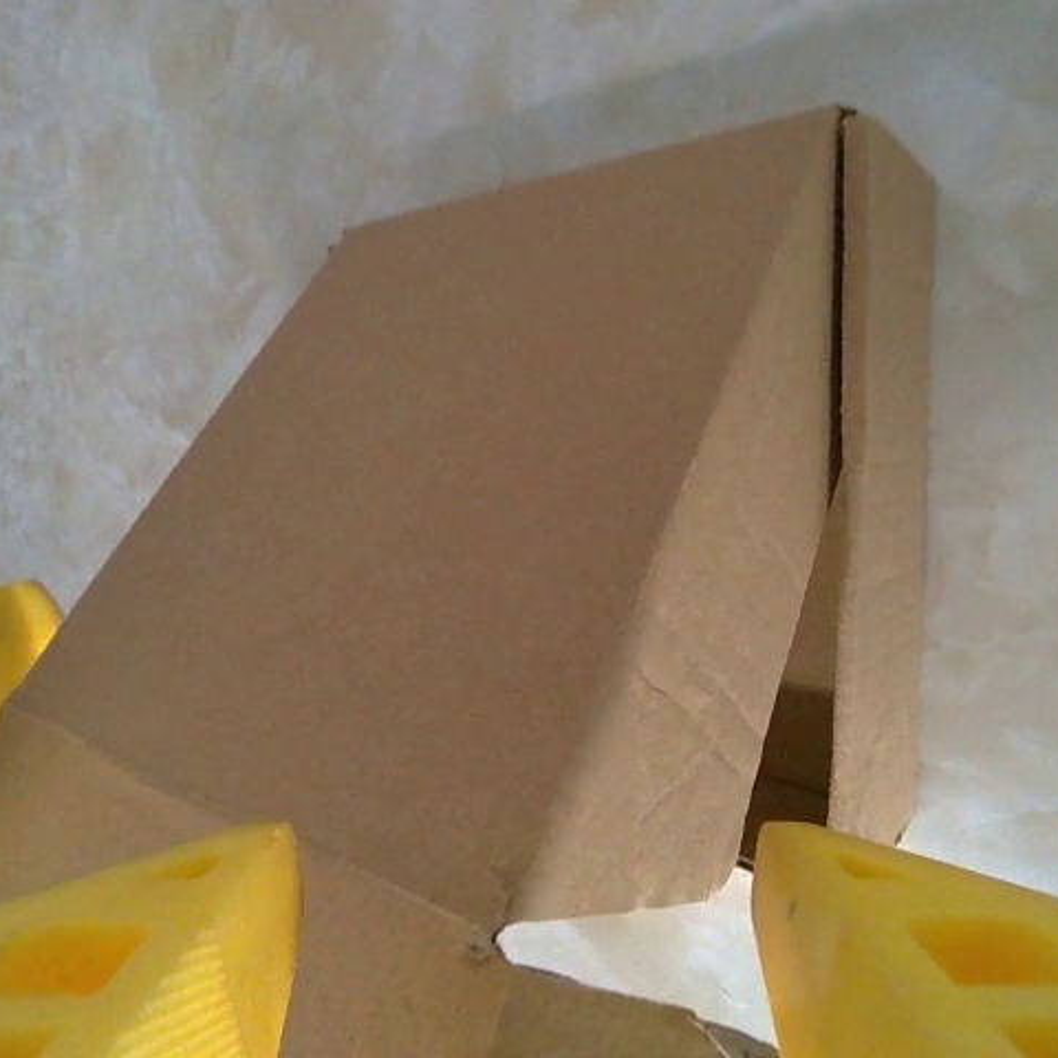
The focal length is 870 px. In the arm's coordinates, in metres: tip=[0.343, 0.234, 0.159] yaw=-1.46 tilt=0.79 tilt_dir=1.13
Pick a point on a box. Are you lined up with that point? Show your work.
Box: pixel (450, 607)
Spot straight below the gripper: (855, 692)
Gap right in the picture ≈ -0.037 m
Gap up in the picture ≈ 0.022 m
Picture right, in the arm's axes = (cos(yaw), sin(yaw)) = (cos(-1.46), sin(-1.46)) = (0.111, -0.994)
Picture up, in the arm's axes = (-sin(yaw), cos(yaw)) = (0.994, 0.111)
Move = gap right * picture right + gap up * picture up = -0.037 * (0.111, -0.994) + 0.022 * (0.994, 0.111) = (0.018, 0.039) m
Target = tip + move = (0.343, 0.234) + (0.018, 0.039) = (0.361, 0.273) m
Distance to move = sqrt(0.018^2 + 0.039^2) = 0.043 m
Lined up (within 0.02 m)? 0.043 >= 0.02, so no
